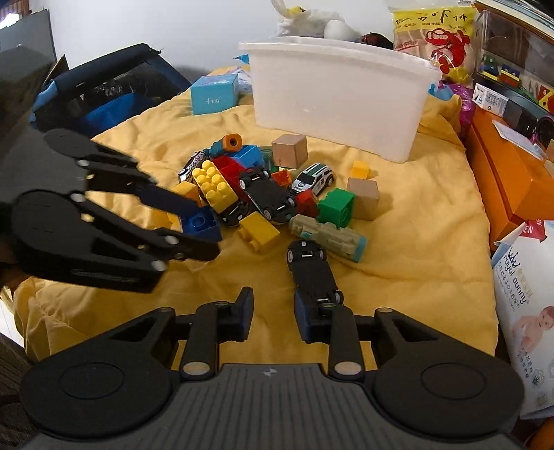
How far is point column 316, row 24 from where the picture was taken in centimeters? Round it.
54
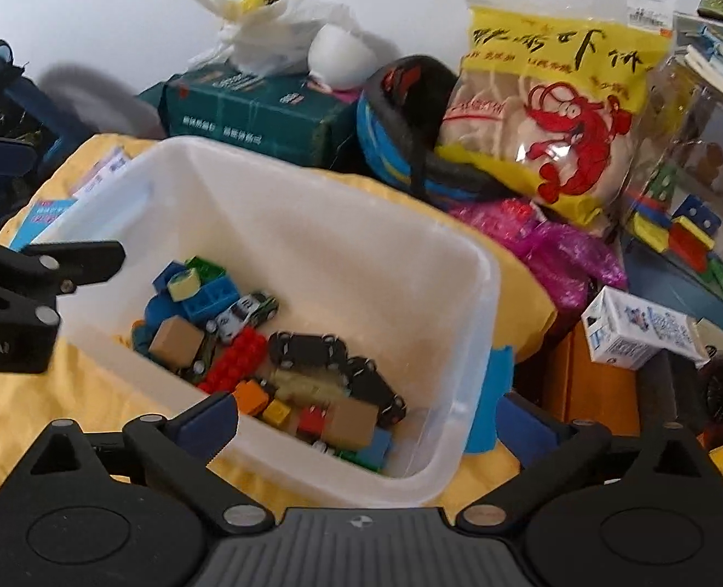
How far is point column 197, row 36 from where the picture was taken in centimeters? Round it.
62
